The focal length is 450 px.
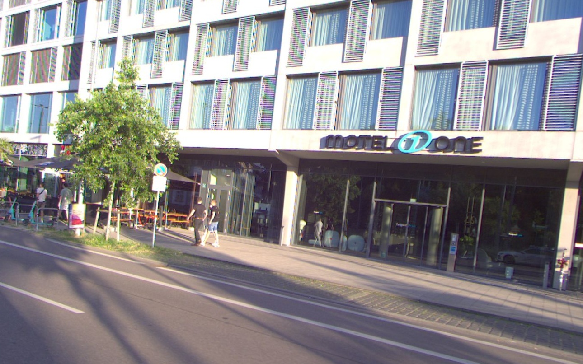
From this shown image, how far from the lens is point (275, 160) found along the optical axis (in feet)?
75.0

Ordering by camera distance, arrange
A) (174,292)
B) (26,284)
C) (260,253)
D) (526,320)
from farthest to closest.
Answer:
(260,253) > (526,320) > (174,292) > (26,284)

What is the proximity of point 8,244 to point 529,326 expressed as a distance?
1360 cm

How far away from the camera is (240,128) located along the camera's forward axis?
22.0 meters

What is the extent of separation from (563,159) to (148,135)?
43.8 ft

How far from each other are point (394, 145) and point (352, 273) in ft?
18.0

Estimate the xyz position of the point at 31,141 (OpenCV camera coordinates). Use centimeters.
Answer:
(-1980, -300, 3379)

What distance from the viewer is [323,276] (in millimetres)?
13052

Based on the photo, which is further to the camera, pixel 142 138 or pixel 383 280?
pixel 142 138

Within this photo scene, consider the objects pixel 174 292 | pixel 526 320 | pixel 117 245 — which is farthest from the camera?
pixel 117 245

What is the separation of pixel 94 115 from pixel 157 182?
280 centimetres

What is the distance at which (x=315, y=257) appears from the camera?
58.9 ft

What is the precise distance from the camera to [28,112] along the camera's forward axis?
115ft

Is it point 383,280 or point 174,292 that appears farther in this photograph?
point 383,280

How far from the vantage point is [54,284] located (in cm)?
761

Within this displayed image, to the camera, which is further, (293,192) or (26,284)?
(293,192)

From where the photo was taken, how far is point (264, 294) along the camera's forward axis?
984cm

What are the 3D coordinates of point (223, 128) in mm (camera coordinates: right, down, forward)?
(-3305, -2453, 21907)

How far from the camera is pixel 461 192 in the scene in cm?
5007

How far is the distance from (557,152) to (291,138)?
32.6 ft

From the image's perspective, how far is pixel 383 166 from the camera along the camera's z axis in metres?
20.0

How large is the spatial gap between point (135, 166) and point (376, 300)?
918 cm

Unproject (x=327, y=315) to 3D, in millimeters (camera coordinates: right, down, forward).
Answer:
(700, 2458, 8400)
